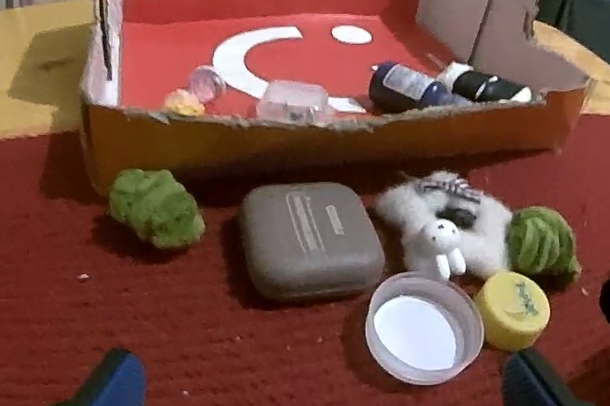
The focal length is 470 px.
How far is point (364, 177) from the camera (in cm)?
22.1
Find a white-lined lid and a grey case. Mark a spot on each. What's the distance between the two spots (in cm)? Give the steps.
White-lined lid: at (420, 327), depth ≈ 15.7 cm
Grey case: at (311, 240), depth ≈ 16.1 cm
Difference across the image ≈ 4.9 cm
Depth difference = 16.1 − 15.7 = 0.4 cm
Distance = √(difference across the image² + depth difference²) = √(4.9² + 0.4²) = 4.9 cm
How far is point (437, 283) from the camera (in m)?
0.164
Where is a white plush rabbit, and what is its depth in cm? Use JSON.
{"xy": [447, 229], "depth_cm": 17.1}
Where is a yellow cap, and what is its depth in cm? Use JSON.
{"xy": [515, 310], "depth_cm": 15.9}
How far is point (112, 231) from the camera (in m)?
0.173
